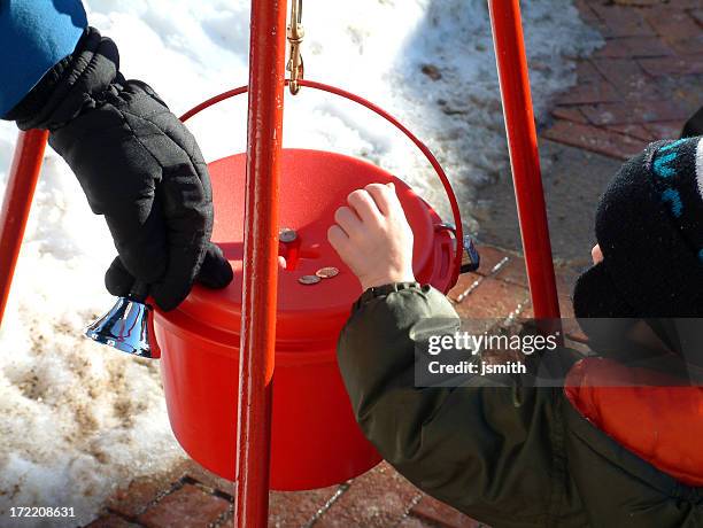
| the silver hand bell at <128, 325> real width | 0.2 ft |
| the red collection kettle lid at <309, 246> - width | 0.7 ft |
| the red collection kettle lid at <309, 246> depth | 4.4 ft |
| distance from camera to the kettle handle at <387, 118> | 4.3 ft |
